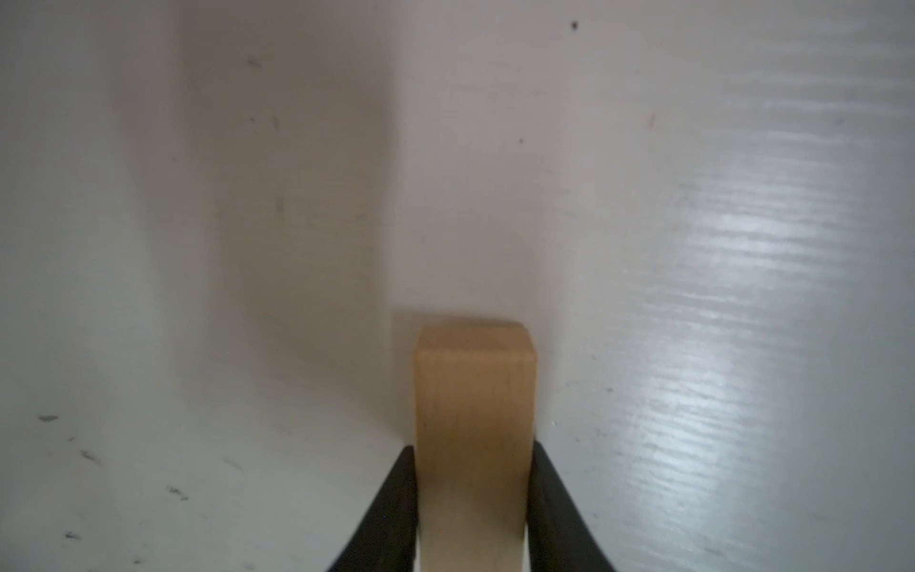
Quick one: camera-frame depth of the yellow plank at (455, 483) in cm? Approximately 8 centimeters.
